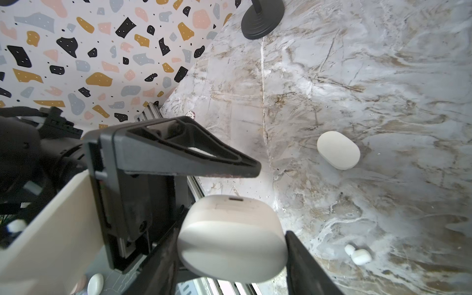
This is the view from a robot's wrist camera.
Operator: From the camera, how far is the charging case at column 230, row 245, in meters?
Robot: 0.085 m from the camera.
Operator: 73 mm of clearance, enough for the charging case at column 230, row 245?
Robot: Yes.
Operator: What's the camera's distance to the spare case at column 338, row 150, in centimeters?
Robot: Depth: 24.3 cm.
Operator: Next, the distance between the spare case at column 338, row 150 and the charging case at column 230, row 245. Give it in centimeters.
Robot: ~22.7 cm
